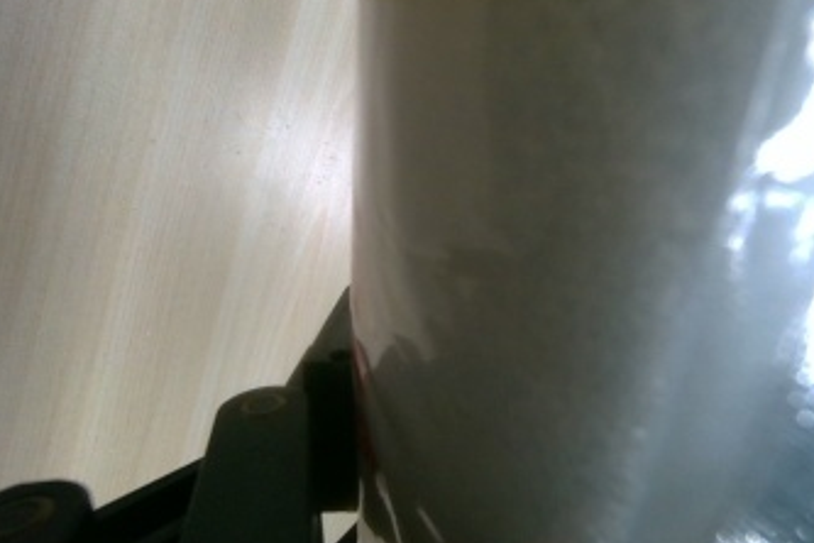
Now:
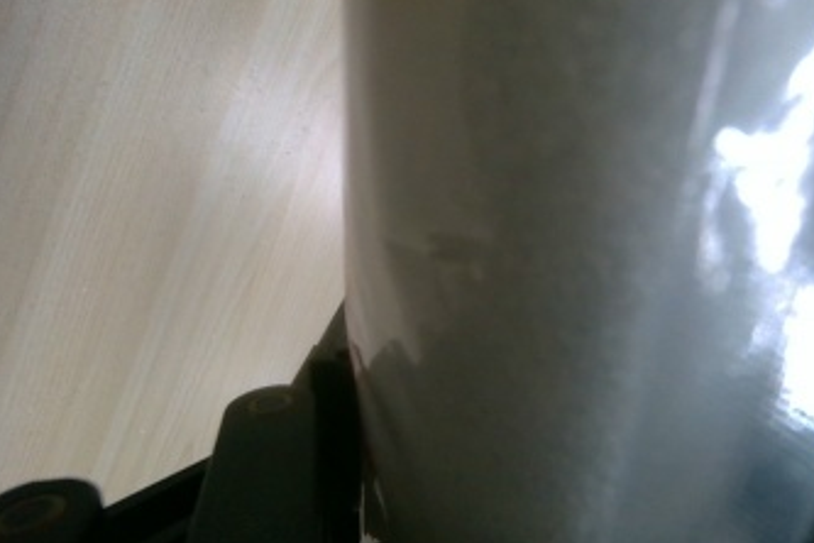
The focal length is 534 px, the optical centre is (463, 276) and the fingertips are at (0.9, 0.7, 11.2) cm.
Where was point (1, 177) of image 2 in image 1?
[72, 239]
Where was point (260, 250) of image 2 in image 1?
[301, 279]
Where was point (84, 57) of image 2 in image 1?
[132, 119]
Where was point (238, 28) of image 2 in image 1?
[263, 71]
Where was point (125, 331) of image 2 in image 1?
[188, 369]
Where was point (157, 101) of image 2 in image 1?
[198, 150]
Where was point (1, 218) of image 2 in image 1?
[74, 277]
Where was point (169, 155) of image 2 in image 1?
[213, 199]
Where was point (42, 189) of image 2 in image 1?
[106, 246]
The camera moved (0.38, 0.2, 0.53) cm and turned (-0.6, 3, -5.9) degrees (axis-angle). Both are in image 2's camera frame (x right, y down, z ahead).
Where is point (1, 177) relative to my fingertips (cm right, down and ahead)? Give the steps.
Same point in image 1: (72, 239)
Lens distortion: small
Without the rotation = (72, 239) rotated by (0.6, -3, 5.9) degrees = (33, 189)
Disparity in x = 33 - 1 = 32 px
Pixels from centre = 33 - 463 = -430 px
Depth = (focal length * move right - pixels from centre * move ahead) / disparity = (534 * 0.38 - (-430) * 0.53) / 32 = (202.92 - (-227.9)) / 32 = 430.82 / 32 = 13.5 cm
Right of the camera = (x - centre x) * depth / focal length = (1 - 463) * 13.5 / 534 = -11.7 cm
Down from the camera = (y - centre y) * depth / focal length = (177 - 276) * 13.5 / 534 = -2.5 cm
Offset = (right, down, depth) - fingertips = (-11.7, -2.5, 13.5) - (0.9, 0.7, 11.2) = (-12.6, -3.2, 2.3) cm
Is that point where the fingertips would close? no
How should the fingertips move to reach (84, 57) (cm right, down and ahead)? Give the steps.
Same point in image 1: (132, 119)
Lens distortion: small
Without the rotation = (132, 119) rotated by (0.6, -3, 5.9) degrees = (110, 71)
Disparity in x = 110 - 84 = 26 px
Pixels from centre = 110 - 463 = -353 px
Depth = (focal length * move right - pixels from centre * move ahead) / disparity = (534 * 0.38 - (-353) * 0.53) / 26 = (202.92 - (-187.09)) / 26 = 390.01 / 26 = 15.0 cm
Right of the camera ~ -10.8 cm
Down from the camera ~ -6.2 cm
Offset = (right, down, depth) - fingertips = (-10.8, -6.2, 15.0) - (0.9, 0.7, 11.2) = (-11.7, -6.9, 3.8) cm
Is that point where the fingertips would close? no
